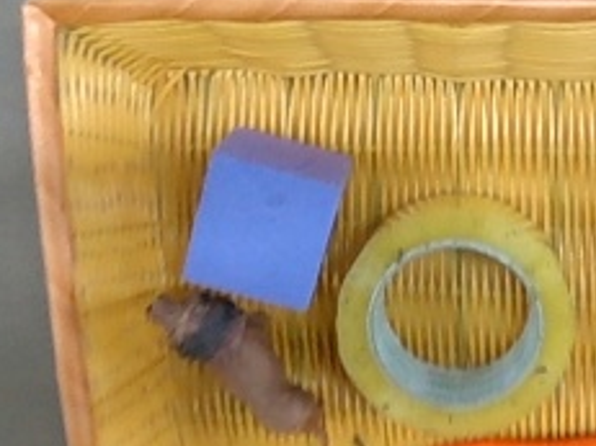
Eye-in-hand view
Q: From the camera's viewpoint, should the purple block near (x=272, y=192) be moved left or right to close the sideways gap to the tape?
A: right
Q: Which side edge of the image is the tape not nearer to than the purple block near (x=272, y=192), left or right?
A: left
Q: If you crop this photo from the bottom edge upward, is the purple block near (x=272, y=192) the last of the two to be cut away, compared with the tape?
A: yes
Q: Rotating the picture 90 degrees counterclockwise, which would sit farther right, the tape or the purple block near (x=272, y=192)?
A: the tape
